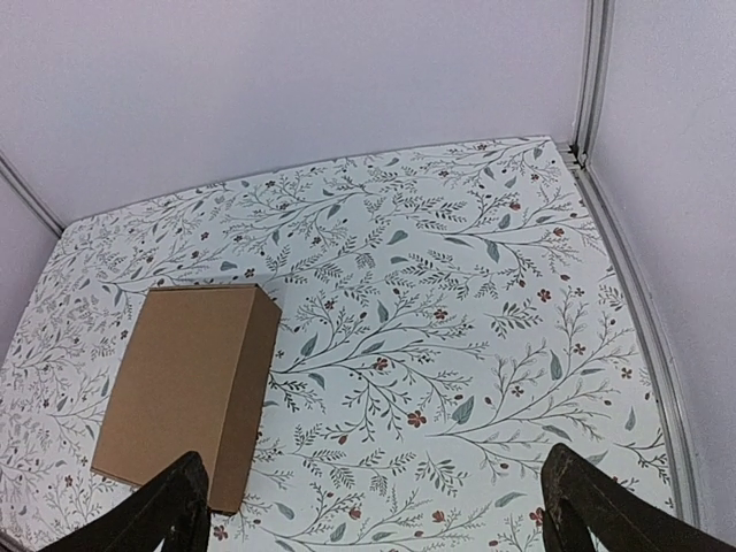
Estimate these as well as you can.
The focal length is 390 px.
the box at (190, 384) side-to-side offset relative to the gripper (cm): left by 19.6
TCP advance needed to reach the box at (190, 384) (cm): 24.0
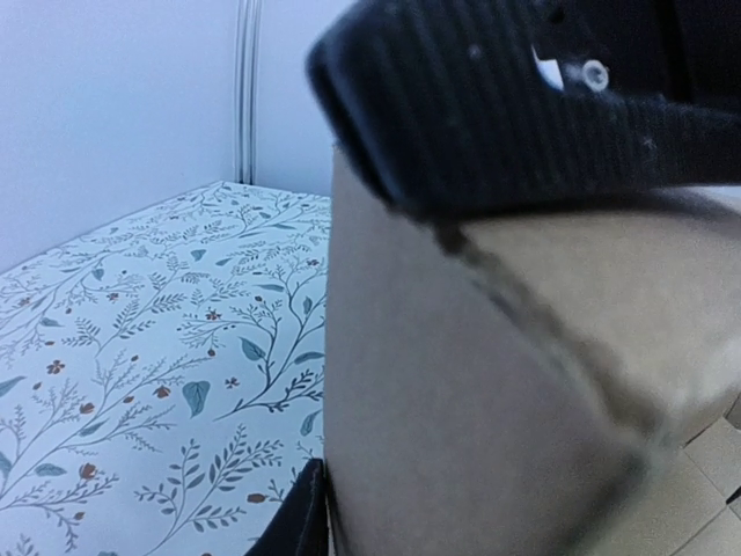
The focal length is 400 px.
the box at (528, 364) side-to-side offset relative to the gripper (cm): right by 1.7
